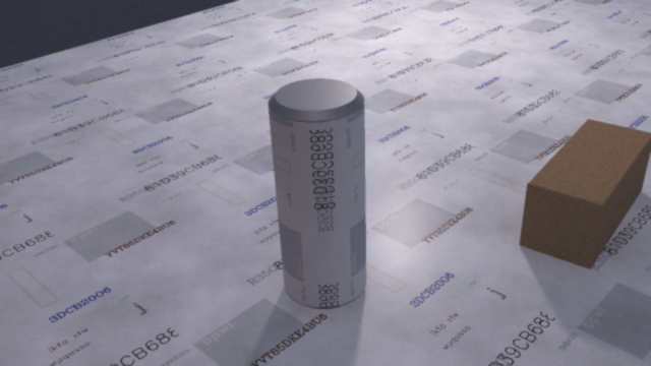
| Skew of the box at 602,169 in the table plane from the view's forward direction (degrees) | 38 degrees |
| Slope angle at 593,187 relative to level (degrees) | 0 degrees |
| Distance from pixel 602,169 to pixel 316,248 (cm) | 21 centimetres |
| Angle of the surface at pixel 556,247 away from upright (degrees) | 0 degrees |
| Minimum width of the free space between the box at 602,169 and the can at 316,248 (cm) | 11 centimetres |
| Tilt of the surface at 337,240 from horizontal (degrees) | 90 degrees |
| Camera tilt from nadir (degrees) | 60 degrees |
